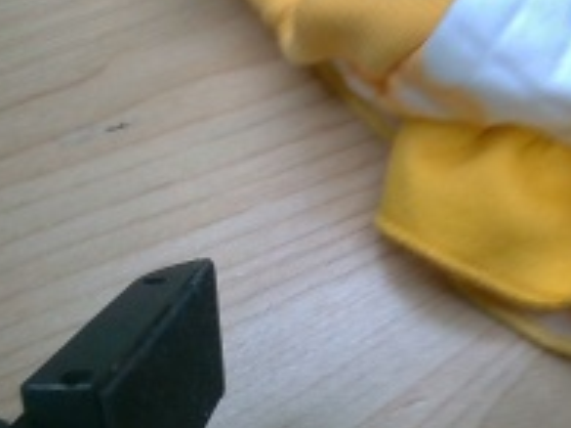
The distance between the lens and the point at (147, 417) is 7 centimetres.
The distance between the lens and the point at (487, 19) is 11 centimetres.
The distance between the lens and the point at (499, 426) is 12 centimetres.
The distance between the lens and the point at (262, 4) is 16 centimetres.
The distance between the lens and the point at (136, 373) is 7 centimetres.
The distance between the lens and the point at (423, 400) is 12 centimetres.
